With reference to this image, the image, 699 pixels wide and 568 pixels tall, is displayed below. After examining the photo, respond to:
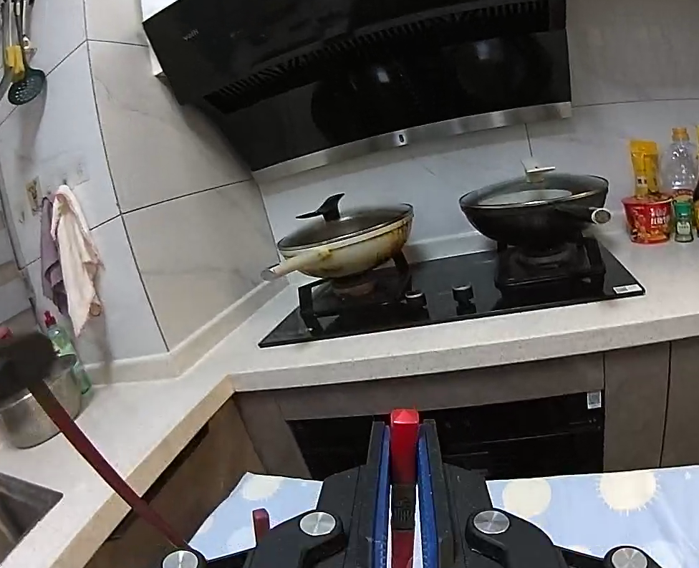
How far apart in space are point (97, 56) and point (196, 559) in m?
1.002

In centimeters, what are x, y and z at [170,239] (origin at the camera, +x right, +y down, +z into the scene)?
(-40.0, -10.4, 93.1)

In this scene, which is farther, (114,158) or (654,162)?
(654,162)

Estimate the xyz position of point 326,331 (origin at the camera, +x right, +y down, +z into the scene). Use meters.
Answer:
(-0.044, 0.093, 0.867)

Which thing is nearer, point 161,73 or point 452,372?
point 452,372

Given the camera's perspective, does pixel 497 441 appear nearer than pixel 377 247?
Yes

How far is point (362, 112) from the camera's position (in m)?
1.069

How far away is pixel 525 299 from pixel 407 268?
0.397 m

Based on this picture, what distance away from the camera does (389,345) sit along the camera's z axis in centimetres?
74.3

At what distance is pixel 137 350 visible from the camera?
0.895 metres

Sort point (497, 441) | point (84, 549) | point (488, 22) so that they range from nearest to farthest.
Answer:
point (84, 549)
point (497, 441)
point (488, 22)

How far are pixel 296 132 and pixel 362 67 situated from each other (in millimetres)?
256

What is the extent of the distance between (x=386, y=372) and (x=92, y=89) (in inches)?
31.76

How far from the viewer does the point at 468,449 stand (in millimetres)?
735

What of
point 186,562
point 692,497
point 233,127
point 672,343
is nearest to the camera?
point 186,562

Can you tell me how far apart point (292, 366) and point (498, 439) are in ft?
1.270

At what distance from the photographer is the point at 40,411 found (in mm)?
728

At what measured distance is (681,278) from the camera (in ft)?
2.159

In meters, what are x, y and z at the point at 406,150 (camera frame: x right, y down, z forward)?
(0.146, -0.364, 1.159)

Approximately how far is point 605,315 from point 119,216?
0.901 metres

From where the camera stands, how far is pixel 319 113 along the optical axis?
1082 mm

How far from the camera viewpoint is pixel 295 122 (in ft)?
3.635

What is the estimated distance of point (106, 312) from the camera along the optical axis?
89.1 cm
